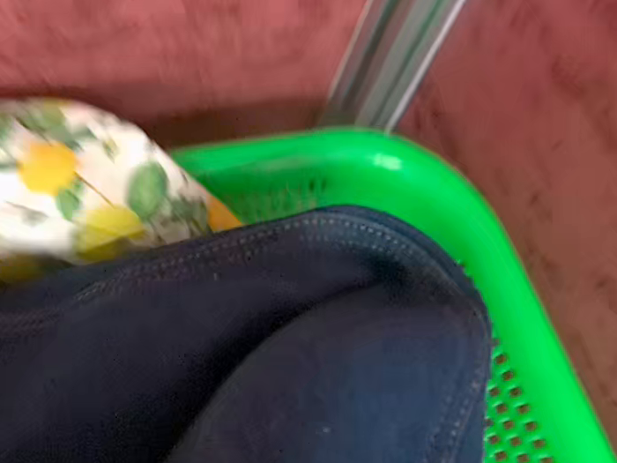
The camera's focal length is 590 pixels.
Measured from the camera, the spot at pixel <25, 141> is 23 cm away.
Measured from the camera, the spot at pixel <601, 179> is 29 cm away.
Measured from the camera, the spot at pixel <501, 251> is 30 cm away.
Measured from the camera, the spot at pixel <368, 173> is 31 cm away.
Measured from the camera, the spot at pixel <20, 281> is 22 cm away.
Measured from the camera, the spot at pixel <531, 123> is 31 cm away.
